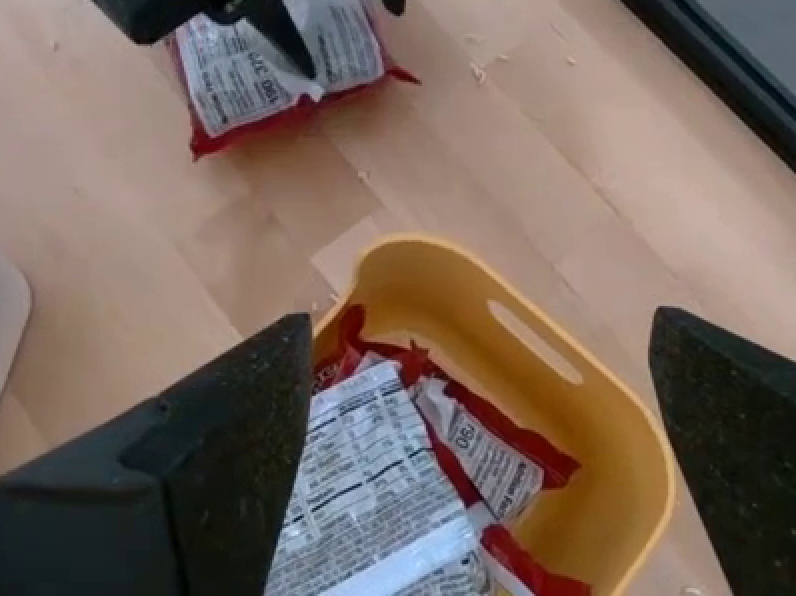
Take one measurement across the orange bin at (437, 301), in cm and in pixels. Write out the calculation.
True size ~ 14.3 cm
Edge pixels: (358, 268), (657, 541)
Size in the image = sqrt((657 - 358)**2 + (541 - 268)**2) = 405 px
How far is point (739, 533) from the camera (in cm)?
8.1
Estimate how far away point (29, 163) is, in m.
0.32
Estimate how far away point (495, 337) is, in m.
0.28
